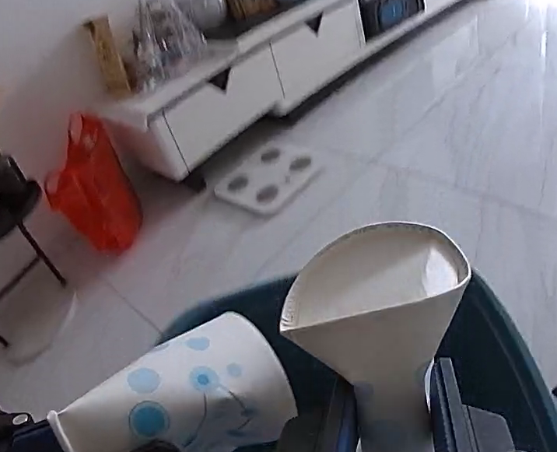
- the surface at (271, 134) depth from viewpoint: 1.72m.
- nearer to lens (the surface at (44, 236) / the surface at (450, 177)): The surface at (450, 177).
- the surface at (169, 289) depth: 1.29m.
- camera-nearest of the surface at (453, 131) and the surface at (278, 252): The surface at (278, 252).
- 3D dist the surface at (278, 252) to the surface at (438, 180): 0.50m.
- estimated depth of the surface at (438, 180): 1.32m.
